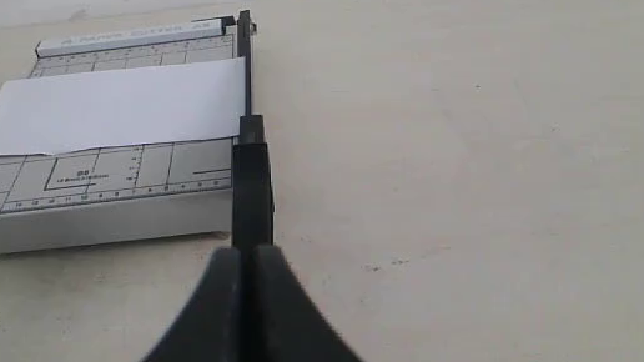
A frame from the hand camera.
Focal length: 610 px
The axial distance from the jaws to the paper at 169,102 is 326 millimeters.
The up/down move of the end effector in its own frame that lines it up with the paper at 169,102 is 69 millimeters down.
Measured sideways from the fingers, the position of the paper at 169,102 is 54 millimeters left.
